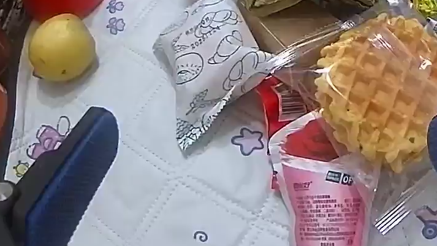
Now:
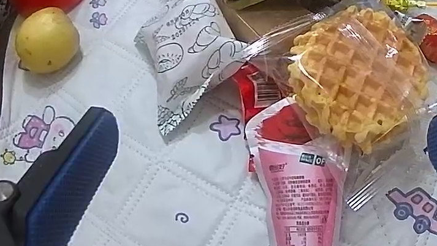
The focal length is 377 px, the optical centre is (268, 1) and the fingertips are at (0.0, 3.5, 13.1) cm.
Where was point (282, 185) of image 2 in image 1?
[307, 204]
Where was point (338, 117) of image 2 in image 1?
[367, 135]
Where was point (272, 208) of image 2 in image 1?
[295, 228]
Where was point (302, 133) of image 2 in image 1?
[329, 150]
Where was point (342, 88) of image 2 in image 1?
[373, 104]
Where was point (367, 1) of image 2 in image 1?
[398, 8]
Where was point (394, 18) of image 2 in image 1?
[426, 26]
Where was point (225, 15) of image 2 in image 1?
[248, 23]
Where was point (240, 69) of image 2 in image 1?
[264, 80]
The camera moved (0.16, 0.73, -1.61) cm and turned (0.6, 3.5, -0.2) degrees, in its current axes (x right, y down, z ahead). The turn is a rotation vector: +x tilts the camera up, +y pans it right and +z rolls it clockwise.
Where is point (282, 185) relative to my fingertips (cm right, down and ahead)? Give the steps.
Match in image 1: (307, 204)
Lens distortion: too large to triangulate
Depth by eye ≈ 21.1 cm
Right of the camera ≈ 0.9 cm
Down from the camera ≈ 11.2 cm
Offset = (right, down, depth) − fingertips = (0.9, 11.2, 21.1) − (0.0, 3.5, 13.1) = (0.9, 7.7, 8.0) cm
Between the fingers? no
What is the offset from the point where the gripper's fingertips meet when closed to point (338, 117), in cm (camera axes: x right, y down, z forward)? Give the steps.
Match in image 1: (367, 135)
Lens distortion: too large to triangulate
Depth by eye ≈ 20.1 cm
Right of the camera ≈ 3.9 cm
Down from the camera ≈ 6.5 cm
Offset = (right, down, depth) − fingertips = (3.9, 6.5, 20.1) − (0.0, 3.5, 13.1) = (3.9, 3.0, 7.0) cm
Between the fingers? no
